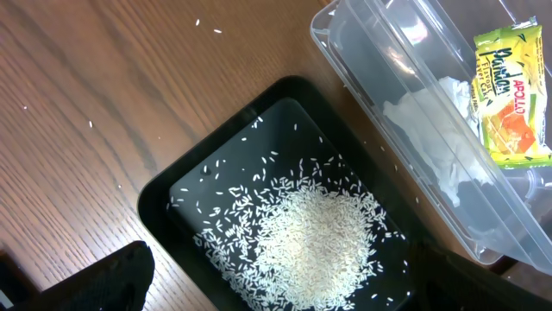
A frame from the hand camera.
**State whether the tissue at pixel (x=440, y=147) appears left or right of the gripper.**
Right.

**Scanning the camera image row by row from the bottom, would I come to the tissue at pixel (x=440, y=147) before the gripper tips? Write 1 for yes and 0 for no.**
0.

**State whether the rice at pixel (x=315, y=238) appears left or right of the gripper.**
Right.

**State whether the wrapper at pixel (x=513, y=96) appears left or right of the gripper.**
Right.

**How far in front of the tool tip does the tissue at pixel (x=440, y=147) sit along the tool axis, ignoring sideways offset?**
15.1 cm.

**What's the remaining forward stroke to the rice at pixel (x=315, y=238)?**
14.3 cm.

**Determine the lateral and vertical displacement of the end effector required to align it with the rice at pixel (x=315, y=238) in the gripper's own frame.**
Right: 3.7 cm and down: 12.2 cm.

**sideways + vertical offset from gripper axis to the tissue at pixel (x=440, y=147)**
Right: 14.2 cm and down: 2.7 cm.

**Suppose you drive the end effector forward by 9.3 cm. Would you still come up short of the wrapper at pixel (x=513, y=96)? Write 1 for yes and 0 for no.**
1

